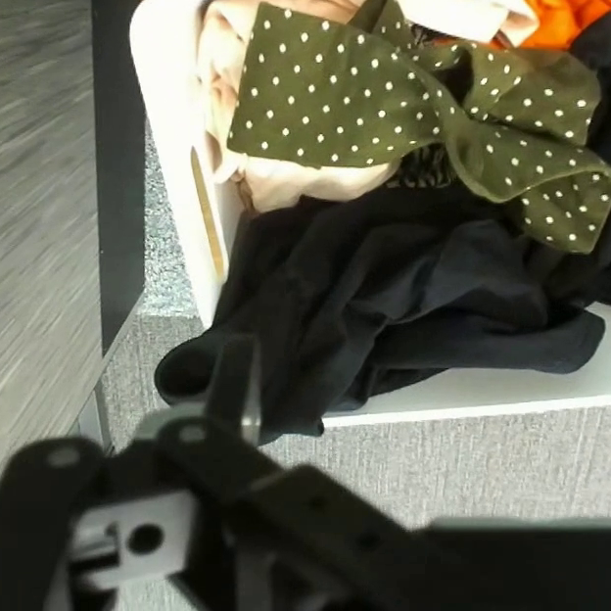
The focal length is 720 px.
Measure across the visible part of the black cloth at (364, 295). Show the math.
True size ≈ 14.0 cm
Edge pixels: (342, 203), (388, 391)
Size in pixels = √((388 - 342)² + (391 - 203)²) = 194 px
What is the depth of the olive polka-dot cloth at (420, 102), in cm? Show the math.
True size ≈ 21.3 cm
Edge pixels: (247, 50), (597, 156)
Size in pixels = √((597 - 247)² + (156 - 50)²) = 366 px
Distance from the camera = focal length × true size / size in pixels = 720 × 21.3 / 366 = 41.9 cm
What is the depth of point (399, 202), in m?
0.49
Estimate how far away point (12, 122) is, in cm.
77.4
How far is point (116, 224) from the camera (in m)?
1.18
